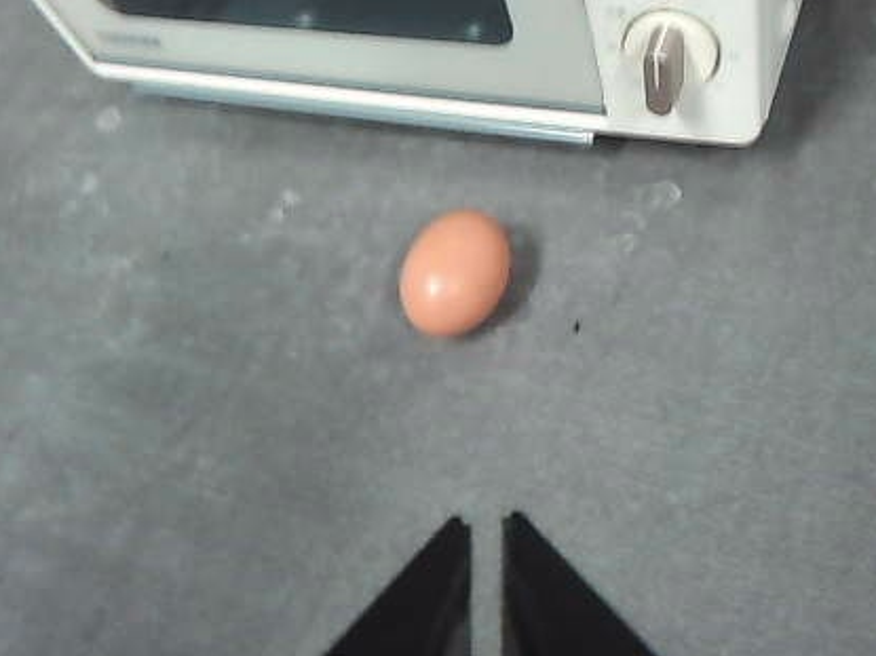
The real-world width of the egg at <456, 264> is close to 4.5 centimeters.
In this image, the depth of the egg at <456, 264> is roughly 38.6 centimeters.
